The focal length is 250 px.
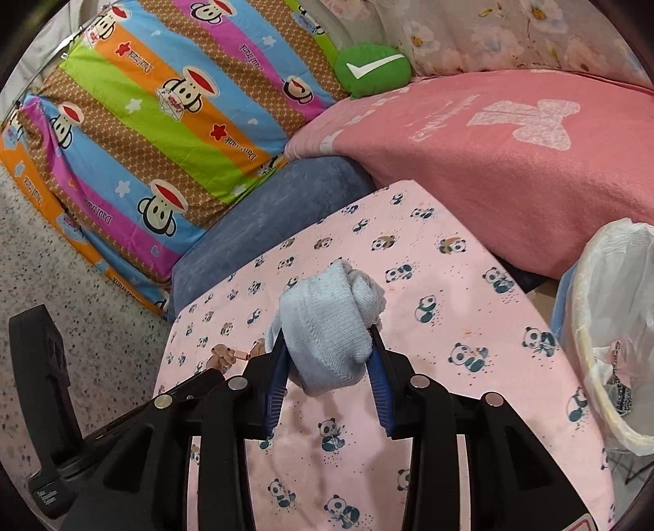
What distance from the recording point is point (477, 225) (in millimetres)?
431

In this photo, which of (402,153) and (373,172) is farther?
(373,172)

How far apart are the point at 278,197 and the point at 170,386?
1.989 ft

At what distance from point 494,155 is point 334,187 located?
18.83 inches

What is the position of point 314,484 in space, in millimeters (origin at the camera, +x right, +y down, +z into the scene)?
(-13, 195, 176)

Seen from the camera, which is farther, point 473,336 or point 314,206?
point 314,206

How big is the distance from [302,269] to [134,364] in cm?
65.6

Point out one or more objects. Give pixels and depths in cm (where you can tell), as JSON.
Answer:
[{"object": "scrunchie", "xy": [229, 355]}, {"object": "rolled light-blue sock", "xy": [327, 322], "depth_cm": 9.7}, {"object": "white plastic bag", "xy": [609, 326]}]

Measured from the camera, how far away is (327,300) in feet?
0.335

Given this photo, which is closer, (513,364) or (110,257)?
(513,364)

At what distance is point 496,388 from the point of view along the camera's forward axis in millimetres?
157

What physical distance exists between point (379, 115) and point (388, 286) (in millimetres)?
603

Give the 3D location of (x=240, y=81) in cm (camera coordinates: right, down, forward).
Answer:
(-33.5, -73.6, 71.2)

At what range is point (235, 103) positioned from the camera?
74.9 cm

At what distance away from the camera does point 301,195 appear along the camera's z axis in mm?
695

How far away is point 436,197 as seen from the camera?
1.589ft

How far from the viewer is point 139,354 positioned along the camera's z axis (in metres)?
0.625

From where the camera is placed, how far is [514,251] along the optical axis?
1.217 feet
